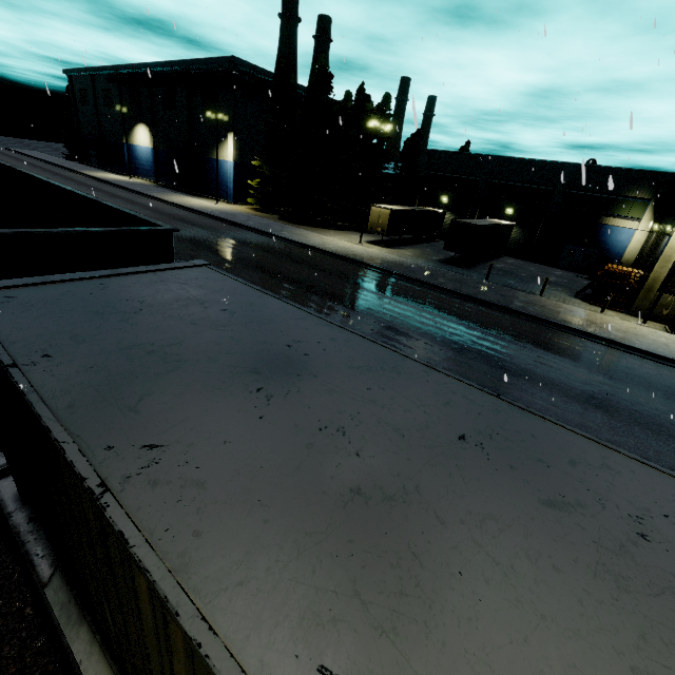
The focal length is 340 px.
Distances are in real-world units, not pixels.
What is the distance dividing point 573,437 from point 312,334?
2.20 m

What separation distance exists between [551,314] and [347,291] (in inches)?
471

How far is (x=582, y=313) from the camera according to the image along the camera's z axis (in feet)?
68.4

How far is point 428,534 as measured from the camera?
1.54 m

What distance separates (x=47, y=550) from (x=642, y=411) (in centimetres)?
1573

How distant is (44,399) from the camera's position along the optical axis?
1948 millimetres

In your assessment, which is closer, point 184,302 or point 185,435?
point 185,435

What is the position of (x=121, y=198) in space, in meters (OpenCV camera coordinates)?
(-23.53, -15.13, 36.81)

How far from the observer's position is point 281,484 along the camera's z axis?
166 centimetres

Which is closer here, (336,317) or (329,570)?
(329,570)

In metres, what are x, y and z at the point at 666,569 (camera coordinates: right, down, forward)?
(1.51, 1.07, 1.56)

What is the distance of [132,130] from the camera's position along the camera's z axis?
186 ft

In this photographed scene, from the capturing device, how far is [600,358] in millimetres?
15430

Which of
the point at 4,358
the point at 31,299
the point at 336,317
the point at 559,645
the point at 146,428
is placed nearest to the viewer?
the point at 559,645

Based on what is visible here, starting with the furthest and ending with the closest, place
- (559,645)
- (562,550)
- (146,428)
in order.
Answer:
(146,428) > (562,550) > (559,645)

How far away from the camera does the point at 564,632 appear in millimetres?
1261

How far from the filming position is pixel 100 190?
40.2 metres

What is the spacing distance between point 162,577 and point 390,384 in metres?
1.83

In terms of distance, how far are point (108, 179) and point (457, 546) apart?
62.7 meters

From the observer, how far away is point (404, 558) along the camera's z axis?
1422 millimetres

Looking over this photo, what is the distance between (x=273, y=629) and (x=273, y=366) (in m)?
1.69

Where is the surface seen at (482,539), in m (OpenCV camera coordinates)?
(0.67, 0.93, 1.55)

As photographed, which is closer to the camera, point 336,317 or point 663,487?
point 663,487
